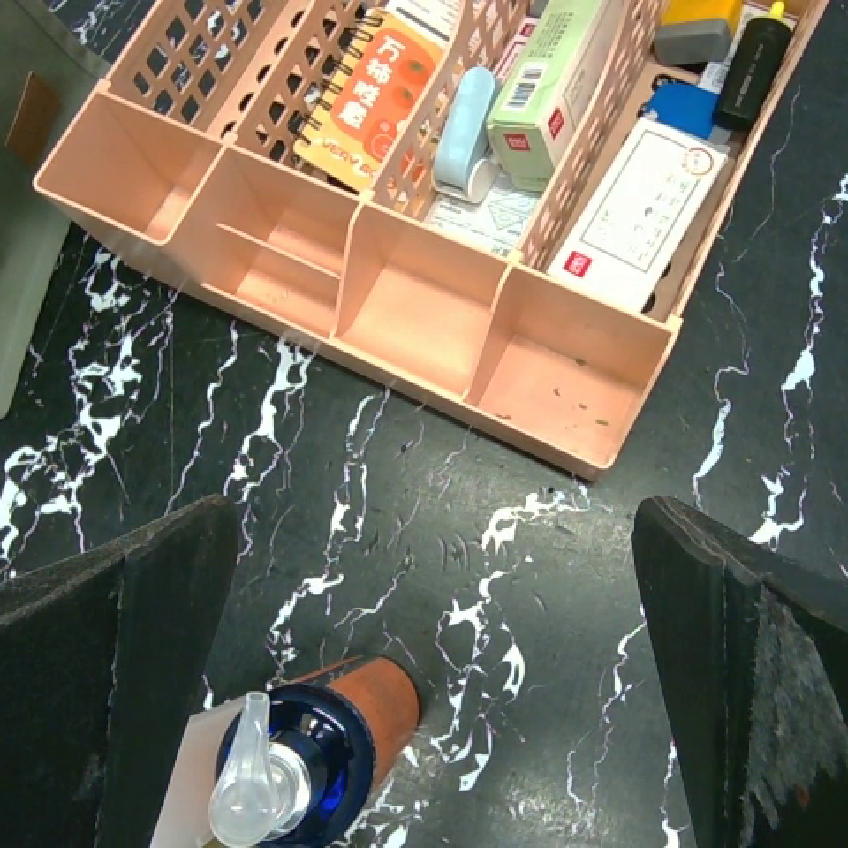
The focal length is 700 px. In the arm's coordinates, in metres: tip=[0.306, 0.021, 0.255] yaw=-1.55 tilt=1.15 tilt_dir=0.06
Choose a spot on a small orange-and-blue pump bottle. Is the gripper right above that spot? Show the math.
Small orange-and-blue pump bottle: at (350, 725)
Going straight down, the gripper lands at: (484, 577)
Offset right in the picture ≈ -0.042 m
Offset up in the picture ≈ -0.058 m
Picture right, in the arm's axes = (cos(yaw), sin(yaw)) = (cos(-1.55), sin(-1.55)) = (0.021, -1.000)
Picture up, in the arm's axes = (-sin(yaw), cos(yaw)) = (1.000, 0.021)
Move = offset right × picture right + offset up × picture up = -0.042 × (0.021, -1.000) + (-0.058) × (1.000, 0.021) = (-0.059, 0.041) m
Goal = tip + move = (0.306, 0.021) + (-0.059, 0.041) = (0.247, 0.062) m
Distance to move = √((-0.059)² + 0.041²) = 0.072 m
Lined up (within 0.02 m)? 0.072 ≥ 0.02, so no
